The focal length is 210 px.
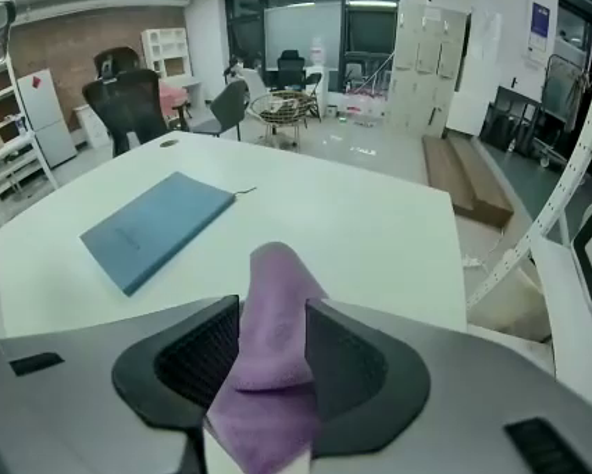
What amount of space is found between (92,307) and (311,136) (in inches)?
112.32

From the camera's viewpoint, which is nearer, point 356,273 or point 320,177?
point 356,273

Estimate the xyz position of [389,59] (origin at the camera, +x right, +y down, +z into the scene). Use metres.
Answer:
(1.579, -2.692, 2.483)

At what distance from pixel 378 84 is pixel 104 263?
4.046m

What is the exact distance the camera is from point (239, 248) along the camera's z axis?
0.263 meters

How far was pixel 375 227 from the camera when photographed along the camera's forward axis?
29.9 centimetres

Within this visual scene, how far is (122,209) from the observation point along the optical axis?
275mm

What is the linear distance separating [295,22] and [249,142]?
106.87 inches

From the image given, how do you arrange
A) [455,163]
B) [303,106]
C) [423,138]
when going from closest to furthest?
[303,106]
[455,163]
[423,138]

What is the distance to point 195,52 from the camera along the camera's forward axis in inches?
128.53

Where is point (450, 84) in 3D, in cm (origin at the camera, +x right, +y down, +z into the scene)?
(214.7, -189.8, 204.2)

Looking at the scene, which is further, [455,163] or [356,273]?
[455,163]

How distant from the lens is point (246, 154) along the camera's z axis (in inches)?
17.51

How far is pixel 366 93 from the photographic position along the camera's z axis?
2.930 meters

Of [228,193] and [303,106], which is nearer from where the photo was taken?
[228,193]

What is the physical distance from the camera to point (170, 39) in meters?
2.753

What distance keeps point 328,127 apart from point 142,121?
260.3 cm

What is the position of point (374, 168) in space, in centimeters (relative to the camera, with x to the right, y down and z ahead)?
(82.0, -67.3, 204.1)

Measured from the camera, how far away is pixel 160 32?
2.508 m

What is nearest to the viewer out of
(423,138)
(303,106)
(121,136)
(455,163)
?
(121,136)

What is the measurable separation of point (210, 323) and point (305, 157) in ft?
1.367

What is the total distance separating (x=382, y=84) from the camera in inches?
111.76

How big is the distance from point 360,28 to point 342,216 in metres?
4.006
